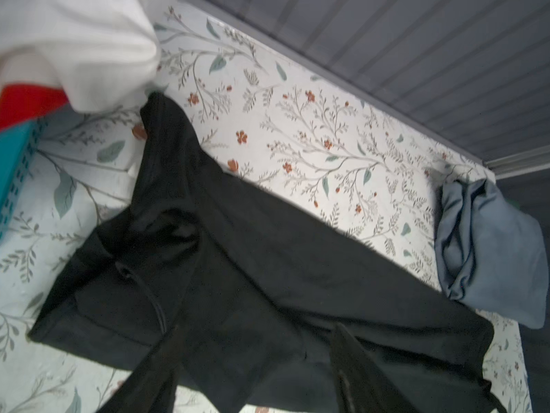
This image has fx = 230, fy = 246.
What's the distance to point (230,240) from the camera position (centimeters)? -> 25.1 cm
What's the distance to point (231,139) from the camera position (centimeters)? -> 28.9 cm
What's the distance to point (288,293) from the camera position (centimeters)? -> 27.5 cm
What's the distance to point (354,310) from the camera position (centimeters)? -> 33.3 cm
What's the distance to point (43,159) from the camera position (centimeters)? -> 18.9 cm
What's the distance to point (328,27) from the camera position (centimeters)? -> 36.1 cm
